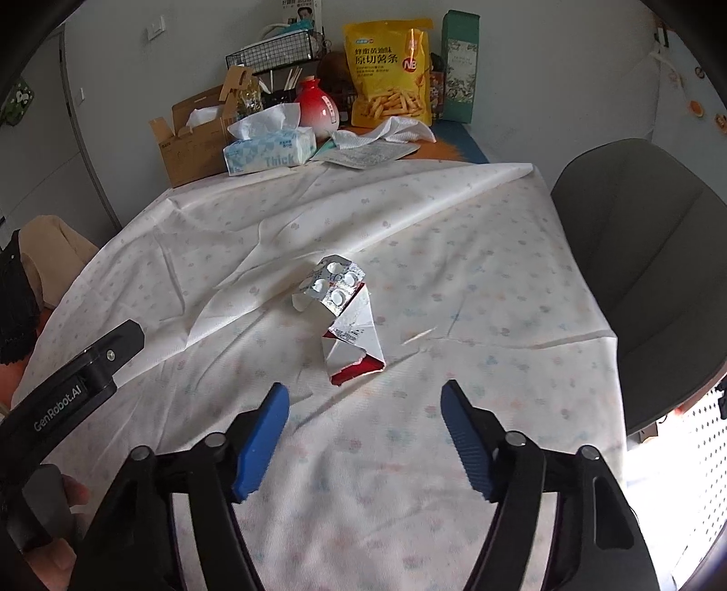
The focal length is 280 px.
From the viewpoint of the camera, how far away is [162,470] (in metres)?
0.058

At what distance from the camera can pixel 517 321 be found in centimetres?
18.4

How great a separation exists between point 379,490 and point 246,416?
8.2 centimetres

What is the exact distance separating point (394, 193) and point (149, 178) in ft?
4.483

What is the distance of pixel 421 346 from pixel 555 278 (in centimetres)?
15.0

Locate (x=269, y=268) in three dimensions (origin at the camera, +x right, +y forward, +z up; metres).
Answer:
(-0.076, 0.217, 0.035)

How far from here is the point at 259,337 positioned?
0.622ft

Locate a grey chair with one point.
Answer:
(645, 255)

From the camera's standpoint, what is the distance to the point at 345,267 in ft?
0.632

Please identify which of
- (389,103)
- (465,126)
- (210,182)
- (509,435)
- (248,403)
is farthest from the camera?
(465,126)

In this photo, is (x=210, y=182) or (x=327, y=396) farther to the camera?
(x=210, y=182)

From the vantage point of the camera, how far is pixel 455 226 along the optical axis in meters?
0.261

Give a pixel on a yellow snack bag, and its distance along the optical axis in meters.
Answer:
(389, 75), 0.447 meters

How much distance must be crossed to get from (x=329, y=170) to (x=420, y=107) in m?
0.351

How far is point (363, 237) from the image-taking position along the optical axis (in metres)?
0.236

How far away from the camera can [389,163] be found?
0.372 metres

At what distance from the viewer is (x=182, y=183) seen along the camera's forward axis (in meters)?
0.440

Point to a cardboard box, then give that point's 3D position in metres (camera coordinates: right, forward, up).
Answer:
(196,137), at (-0.311, 0.374, 0.325)

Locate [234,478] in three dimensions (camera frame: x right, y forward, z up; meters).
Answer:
(-0.035, 0.061, -0.046)

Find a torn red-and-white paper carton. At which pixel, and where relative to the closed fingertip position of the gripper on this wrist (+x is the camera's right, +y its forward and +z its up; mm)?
[353, 341], offset (-7, 47, 18)

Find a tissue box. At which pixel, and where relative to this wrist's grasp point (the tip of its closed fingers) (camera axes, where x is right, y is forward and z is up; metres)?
(271, 150), offset (-0.143, 0.233, 0.285)

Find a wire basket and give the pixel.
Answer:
[273, 52]

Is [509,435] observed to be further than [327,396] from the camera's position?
No
